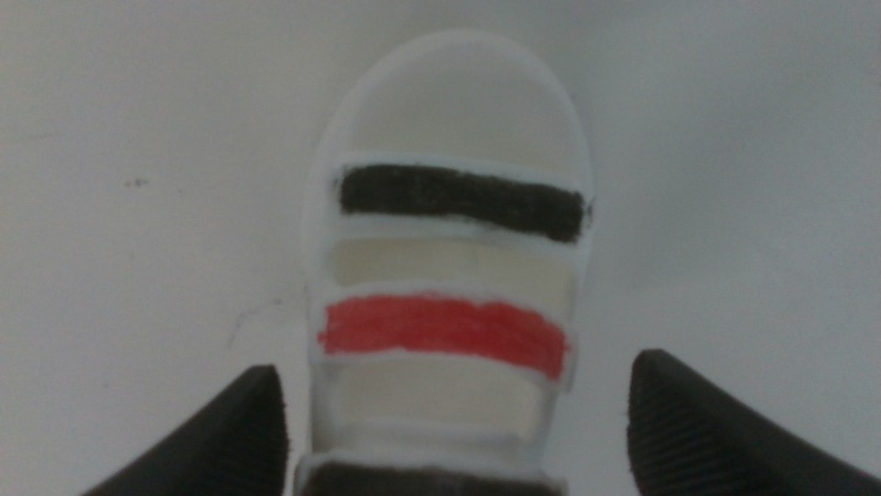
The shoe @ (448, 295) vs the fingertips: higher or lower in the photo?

higher

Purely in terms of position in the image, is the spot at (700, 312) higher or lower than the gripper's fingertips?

higher

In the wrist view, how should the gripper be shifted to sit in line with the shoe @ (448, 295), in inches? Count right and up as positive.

[-0.1, +1.3]

